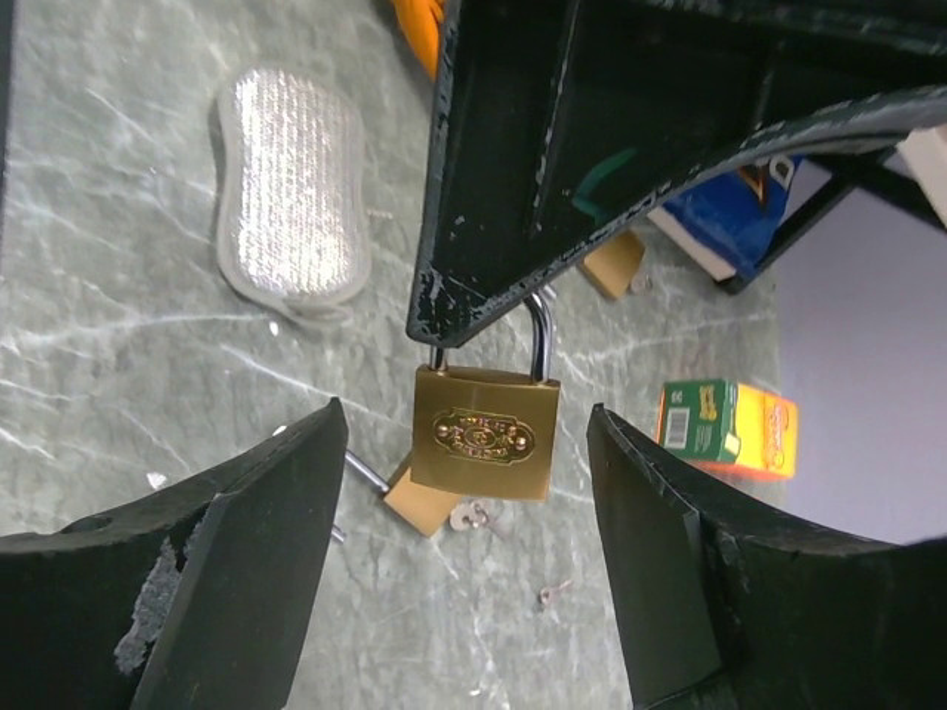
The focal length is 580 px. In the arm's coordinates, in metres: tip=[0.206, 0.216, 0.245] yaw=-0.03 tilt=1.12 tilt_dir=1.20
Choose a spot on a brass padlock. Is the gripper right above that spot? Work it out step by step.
Brass padlock: at (484, 422)
Where the gripper would land: (463, 423)
Gap right in the picture ≈ 0.002 m
Gap up in the picture ≈ 0.000 m
Picture right, in the arm's axes = (cos(yaw), sin(yaw)) = (cos(-0.03), sin(-0.03)) = (1.000, -0.030)
Picture up, in the arm's axes = (-sin(yaw), cos(yaw)) = (0.030, 1.000)
Move = gap right · picture right + gap up · picture up = 0.002 · (1.000, -0.030) + 0.000 · (0.030, 1.000) = (0.002, 0.000) m
New position = tip + move = (0.206, 0.216) + (0.002, 0.000) = (0.208, 0.216) m
Distance to move = √(0.002² + 0.000²) = 0.002 m
Lined up (within 0.02 m)? 0.002 < 0.02, so yes
